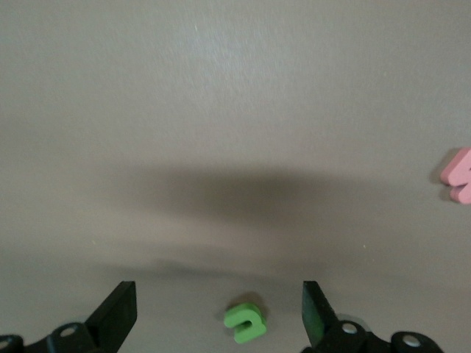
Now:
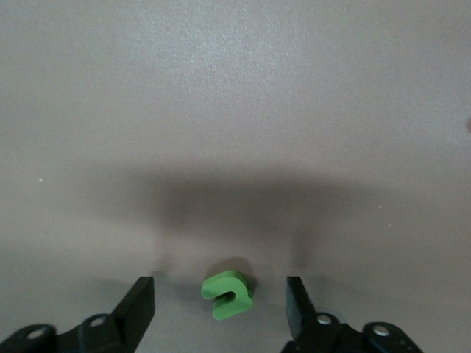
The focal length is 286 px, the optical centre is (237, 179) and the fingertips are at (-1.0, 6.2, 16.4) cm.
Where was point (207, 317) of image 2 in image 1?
[230, 341]
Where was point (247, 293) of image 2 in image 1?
[261, 321]
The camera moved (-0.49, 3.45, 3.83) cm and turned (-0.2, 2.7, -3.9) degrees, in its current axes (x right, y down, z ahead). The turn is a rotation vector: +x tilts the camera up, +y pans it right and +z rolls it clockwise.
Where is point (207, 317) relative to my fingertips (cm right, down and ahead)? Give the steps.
In image 1: (230, 341)
Lens distortion: small
Corrected for the turn = (230, 341) rotated by (0.2, -2.7, 3.9) degrees = (206, 339)
Disparity in y = 339 - 317 = 22 px
Pixels from centre = 339 - 179 = 160 px
Depth = (focal length * move down - pixels from centre * move ahead) / disparity = (286 * 3.45 - 160 * 3.83) / 22 = (986.7 - 612.8) / 22 = 373.9 / 22 = 17.0 cm
Right of the camera = (x - centre x) * depth / focal length = (207 - 237) * 17.0 / 286 = -1.8 cm
Down from the camera = (y - centre y) * depth / focal length = (317 - 179) * 17.0 / 286 = 8.2 cm
Offset = (right, down, depth) - fingertips = (-1.8, 8.2, 17.0) - (-1.0, 6.2, 16.4) = (-0.8, 2.0, 0.6) cm
Between the fingers? no
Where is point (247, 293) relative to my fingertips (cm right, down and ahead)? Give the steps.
In image 1: (261, 321)
Lens distortion: small
Corrected for the turn = (261, 321) rotated by (0.2, -2.7, 3.9) degrees = (238, 320)
Disparity in y = 320 - 293 = 27 px
Pixels from centre = 320 - 179 = 141 px
Depth = (focal length * move down - pixels from centre * move ahead) / disparity = (286 * 3.45 - 141 * 3.83) / 27 = (986.7 - 540.03) / 27 = 446.67 / 27 = 16.5 cm
Right of the camera = (x - centre x) * depth / focal length = (247 - 237) * 16.5 / 286 = 0.6 cm
Down from the camera = (y - centre y) * depth / focal length = (293 - 179) * 16.5 / 286 = 6.6 cm
Offset = (right, down, depth) - fingertips = (0.6, 6.6, 16.5) - (-1.0, 6.2, 16.4) = (1.6, 0.4, 0.1) cm
Between the fingers? yes
